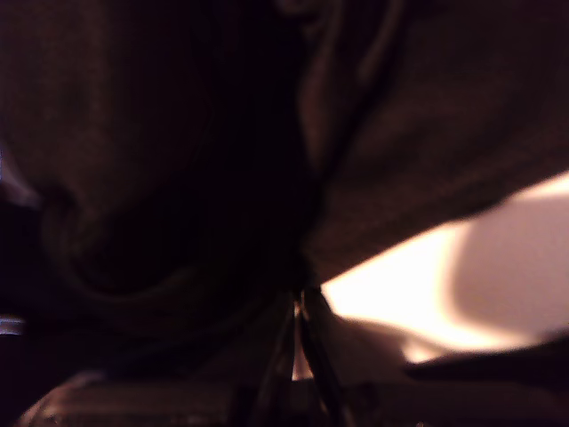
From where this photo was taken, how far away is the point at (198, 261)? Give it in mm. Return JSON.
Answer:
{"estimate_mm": 148}
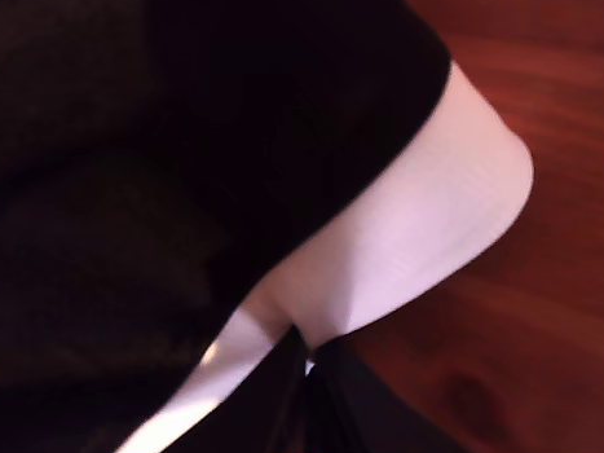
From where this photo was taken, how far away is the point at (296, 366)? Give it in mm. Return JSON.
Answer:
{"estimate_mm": 110}
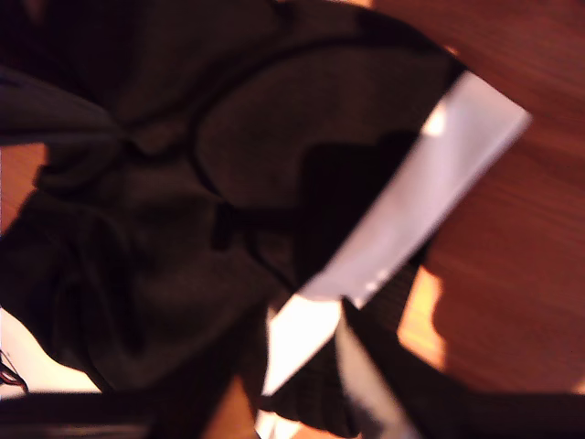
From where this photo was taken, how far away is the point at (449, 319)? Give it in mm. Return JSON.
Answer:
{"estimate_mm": 187}
